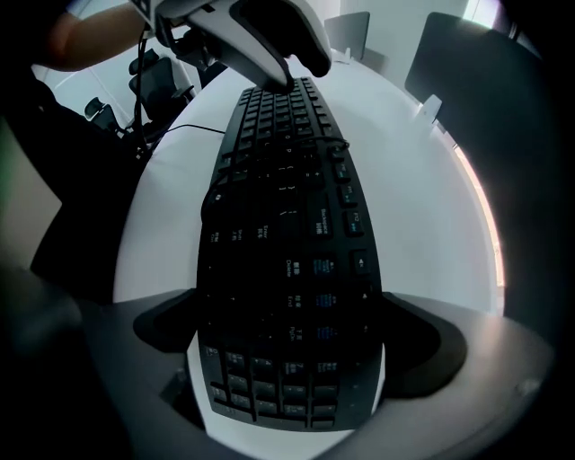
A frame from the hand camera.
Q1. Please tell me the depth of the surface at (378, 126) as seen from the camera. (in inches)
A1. 5.9

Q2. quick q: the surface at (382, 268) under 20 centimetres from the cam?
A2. yes

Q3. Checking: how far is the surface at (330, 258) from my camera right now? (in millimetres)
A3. 94

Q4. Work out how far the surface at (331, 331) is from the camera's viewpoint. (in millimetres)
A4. 78

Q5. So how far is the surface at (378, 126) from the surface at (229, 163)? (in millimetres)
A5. 214

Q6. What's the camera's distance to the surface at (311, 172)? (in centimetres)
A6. 10.8

